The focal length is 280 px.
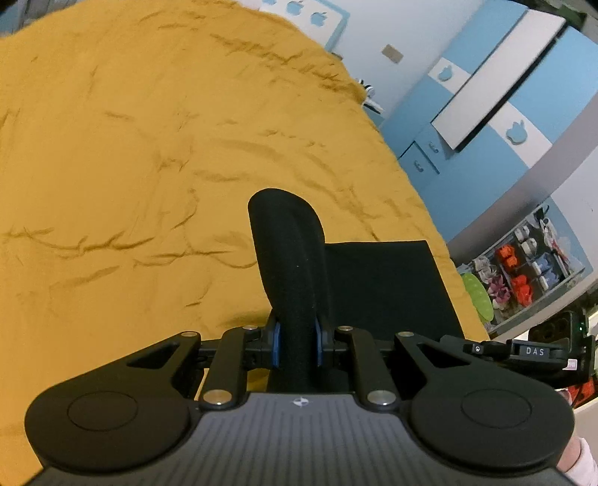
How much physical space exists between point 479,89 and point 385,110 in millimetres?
854

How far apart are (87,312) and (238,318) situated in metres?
0.149

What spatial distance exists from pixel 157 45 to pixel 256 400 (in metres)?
0.959

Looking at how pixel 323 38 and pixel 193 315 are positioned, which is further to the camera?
pixel 323 38

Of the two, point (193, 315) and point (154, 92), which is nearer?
point (193, 315)

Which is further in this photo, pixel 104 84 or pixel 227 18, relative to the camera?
pixel 227 18

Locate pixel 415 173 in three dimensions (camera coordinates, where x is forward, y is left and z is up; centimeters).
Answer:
(176.0, -79.8, 52.3)

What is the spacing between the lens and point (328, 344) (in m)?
0.103

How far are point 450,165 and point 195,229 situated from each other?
166.0 centimetres

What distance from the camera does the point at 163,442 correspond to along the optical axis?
0.139ft

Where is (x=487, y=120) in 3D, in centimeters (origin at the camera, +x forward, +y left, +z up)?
(123.8, -111.1, 75.9)

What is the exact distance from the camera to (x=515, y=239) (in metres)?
1.307

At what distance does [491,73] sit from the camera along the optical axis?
46.71 inches

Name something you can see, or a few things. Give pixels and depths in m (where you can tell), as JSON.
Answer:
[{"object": "black pants", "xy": [389, 284]}, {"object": "mustard-yellow bedspread", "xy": [149, 156], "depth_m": 0.332}]

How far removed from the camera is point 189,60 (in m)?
0.619

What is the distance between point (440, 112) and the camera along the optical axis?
1.579 metres

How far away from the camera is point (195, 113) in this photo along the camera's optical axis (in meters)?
0.454

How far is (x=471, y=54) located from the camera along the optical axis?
4.330ft
